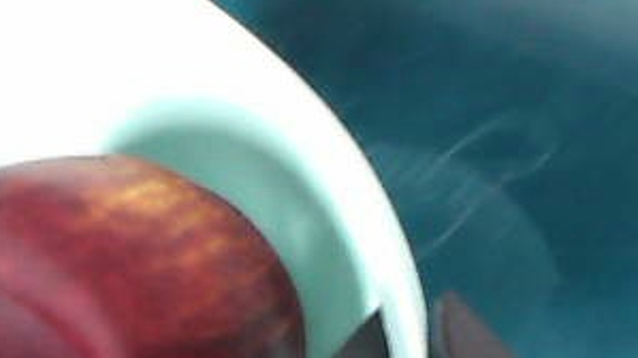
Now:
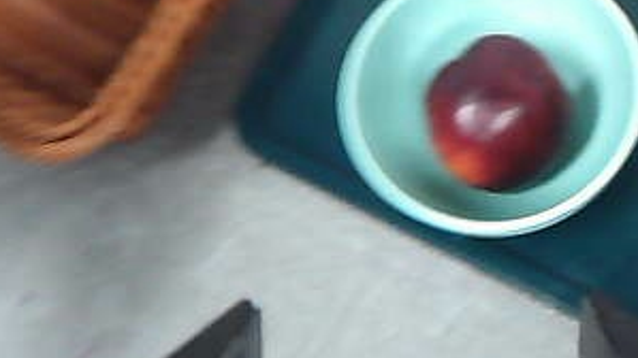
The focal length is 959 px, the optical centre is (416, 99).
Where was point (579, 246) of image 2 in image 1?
out of view
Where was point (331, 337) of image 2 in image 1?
out of view
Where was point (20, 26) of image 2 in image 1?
out of view
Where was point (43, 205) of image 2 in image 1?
out of view
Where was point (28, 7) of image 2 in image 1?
out of view
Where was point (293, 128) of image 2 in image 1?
out of view
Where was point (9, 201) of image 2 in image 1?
out of view
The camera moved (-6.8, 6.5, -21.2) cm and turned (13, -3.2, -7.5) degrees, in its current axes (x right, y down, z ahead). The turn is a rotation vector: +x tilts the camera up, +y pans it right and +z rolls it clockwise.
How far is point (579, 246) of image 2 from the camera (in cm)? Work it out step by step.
Same point in image 1: out of view, so can't triangulate
Depth ≈ 40.6 cm
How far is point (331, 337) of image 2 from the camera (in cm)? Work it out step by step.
Same point in image 1: out of view, so can't triangulate
Depth ≈ 41.3 cm
